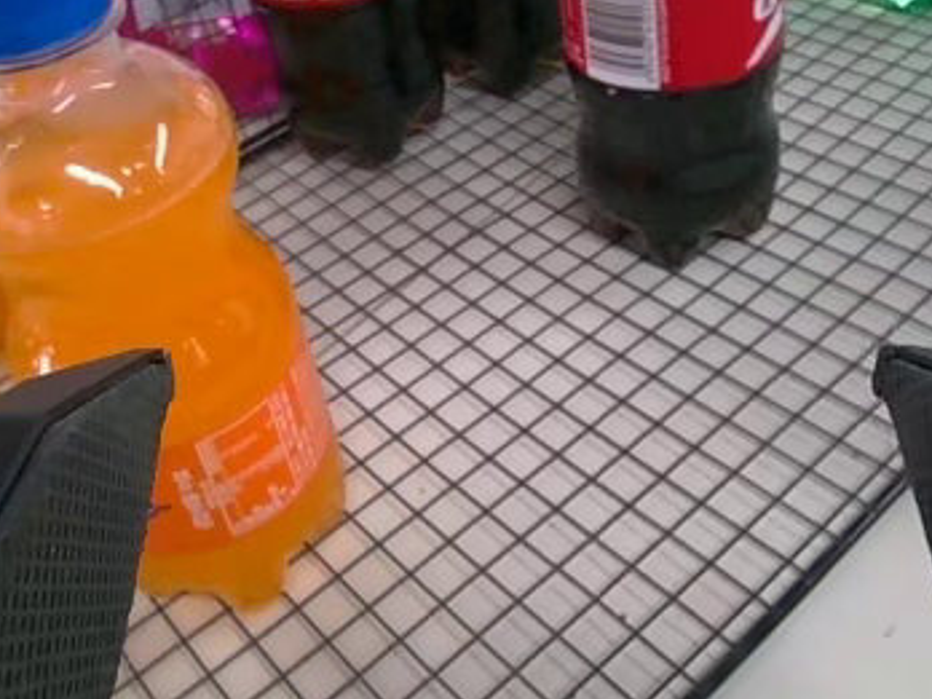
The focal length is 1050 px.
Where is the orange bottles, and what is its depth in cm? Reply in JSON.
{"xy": [121, 274], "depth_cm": 19.1}
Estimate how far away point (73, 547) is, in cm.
7.9
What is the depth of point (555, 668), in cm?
23.1
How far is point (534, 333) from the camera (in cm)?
31.2
